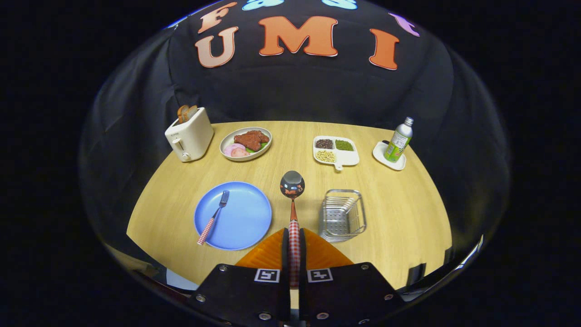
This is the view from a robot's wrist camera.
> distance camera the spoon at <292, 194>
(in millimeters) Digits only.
206
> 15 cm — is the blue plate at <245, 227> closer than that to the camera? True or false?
False
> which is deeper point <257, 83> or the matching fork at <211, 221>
point <257, 83>
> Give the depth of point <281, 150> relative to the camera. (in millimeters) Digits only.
517
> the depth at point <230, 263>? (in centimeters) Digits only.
23.7
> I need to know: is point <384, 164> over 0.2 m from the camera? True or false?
True
